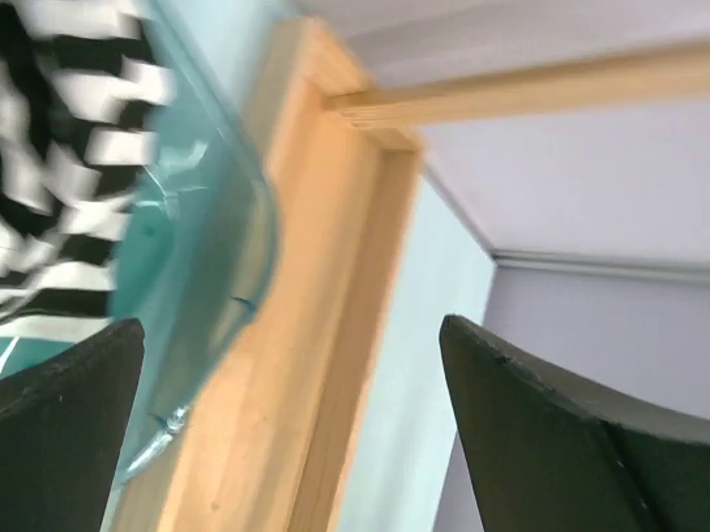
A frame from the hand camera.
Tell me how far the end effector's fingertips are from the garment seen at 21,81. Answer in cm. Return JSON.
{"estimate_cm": 15.6}
